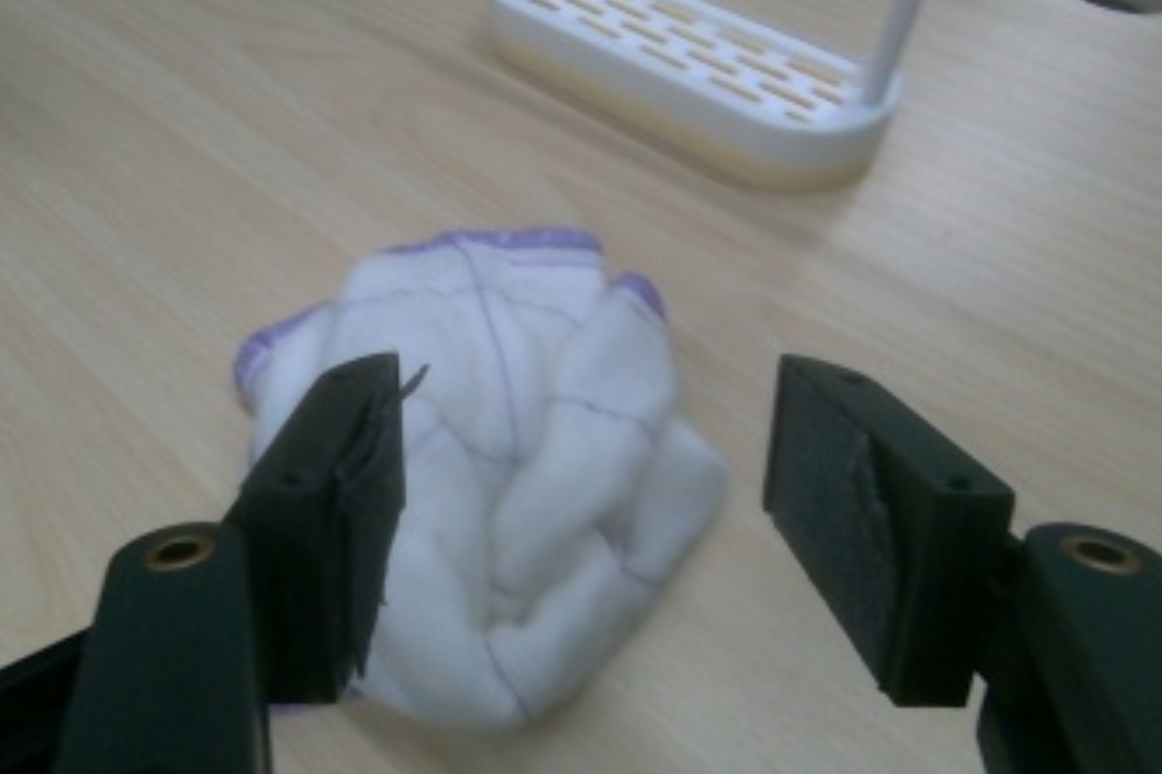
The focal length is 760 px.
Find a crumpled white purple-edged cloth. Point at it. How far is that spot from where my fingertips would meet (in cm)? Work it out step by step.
Where the fingertips would meet: pixel (576, 401), depth ≈ 11.2 cm
Crumpled white purple-edged cloth: pixel (509, 446), depth ≈ 16.1 cm
Ahead = object depth - fingertip depth = 16.1 - 11.2 = 4.9 cm
Right of the fingertips ≈ -1.0 cm
Down from the fingertips ≈ 1.2 cm
Distance = √(ahead² + right² + down²) = √(4.9² + (-1.0)² + 1.2²) = 5.1 cm
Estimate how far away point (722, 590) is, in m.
0.178
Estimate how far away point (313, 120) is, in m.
0.289
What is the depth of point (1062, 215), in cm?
24.6
